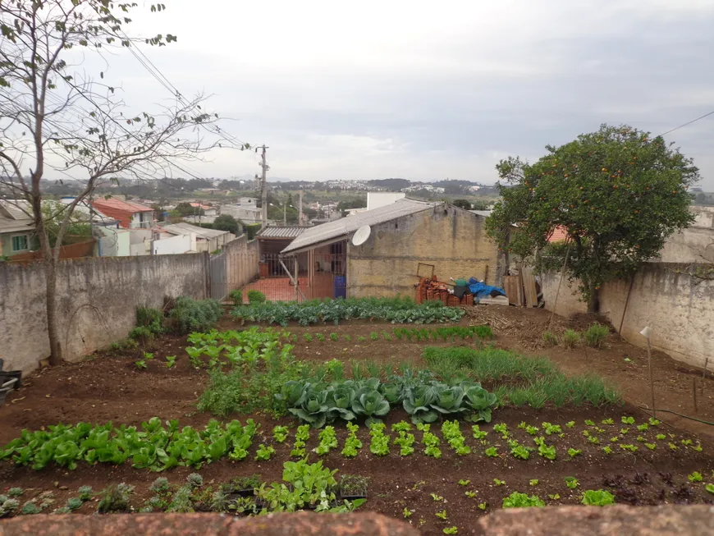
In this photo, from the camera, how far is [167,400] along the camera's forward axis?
671 centimetres

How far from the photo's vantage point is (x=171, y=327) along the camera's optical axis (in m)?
11.5

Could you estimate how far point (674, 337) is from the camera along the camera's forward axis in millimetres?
9523

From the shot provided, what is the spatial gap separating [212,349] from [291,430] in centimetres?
430

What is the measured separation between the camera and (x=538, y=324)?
477 inches

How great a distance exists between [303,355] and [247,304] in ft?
19.3

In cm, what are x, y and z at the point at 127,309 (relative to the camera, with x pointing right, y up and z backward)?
(-520, -95, -1056)

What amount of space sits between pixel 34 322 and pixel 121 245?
1433 centimetres

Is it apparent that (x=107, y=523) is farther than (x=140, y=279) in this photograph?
No

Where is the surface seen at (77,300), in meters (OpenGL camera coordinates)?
(-5.31, -0.62, -8.85)

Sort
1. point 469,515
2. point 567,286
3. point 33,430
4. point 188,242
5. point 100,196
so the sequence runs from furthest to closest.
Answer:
point 188,242
point 567,286
point 100,196
point 33,430
point 469,515

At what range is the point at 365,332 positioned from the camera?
1170 cm

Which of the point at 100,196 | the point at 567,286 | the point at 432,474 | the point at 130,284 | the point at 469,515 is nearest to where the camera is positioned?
the point at 469,515

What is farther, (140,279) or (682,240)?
(682,240)

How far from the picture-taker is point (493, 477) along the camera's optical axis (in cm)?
462

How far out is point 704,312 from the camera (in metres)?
8.76

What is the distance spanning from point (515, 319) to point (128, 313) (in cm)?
984

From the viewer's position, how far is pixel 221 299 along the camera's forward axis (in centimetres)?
1677

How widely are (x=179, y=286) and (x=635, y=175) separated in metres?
12.0

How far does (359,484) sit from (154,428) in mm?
2562

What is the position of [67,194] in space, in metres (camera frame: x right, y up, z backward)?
(-5.43, 1.37, -8.75)

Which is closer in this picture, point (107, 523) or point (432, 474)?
point (107, 523)

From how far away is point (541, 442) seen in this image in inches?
203
